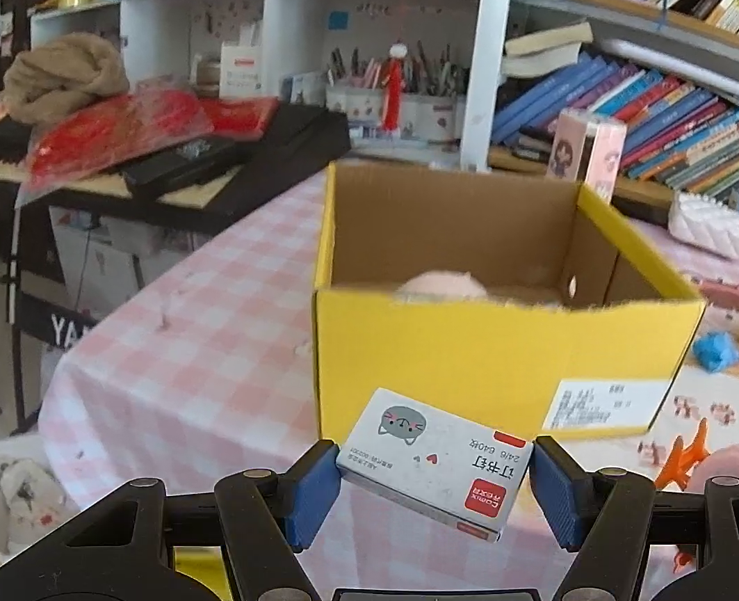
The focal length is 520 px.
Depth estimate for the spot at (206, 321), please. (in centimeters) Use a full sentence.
The depth of the spot at (206, 321) is 42.7 cm.
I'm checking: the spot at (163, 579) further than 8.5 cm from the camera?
No.
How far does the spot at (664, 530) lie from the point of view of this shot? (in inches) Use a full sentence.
The range from the camera to the spot at (664, 530) is 3.1 in.
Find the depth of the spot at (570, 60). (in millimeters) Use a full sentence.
Seen from the camera, the spot at (570, 60) lies at a depth of 673 mm.
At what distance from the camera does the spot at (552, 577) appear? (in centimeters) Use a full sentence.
The spot at (552, 577) sits 27.1 cm from the camera.
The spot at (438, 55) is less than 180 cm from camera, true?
Yes.
